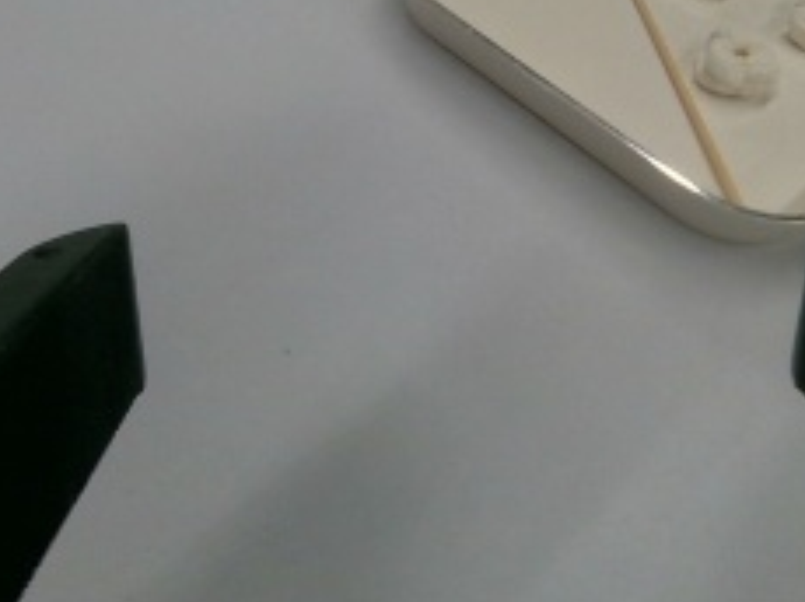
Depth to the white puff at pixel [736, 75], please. approximately 21.2 cm
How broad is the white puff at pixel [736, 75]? approximately 2.0 cm
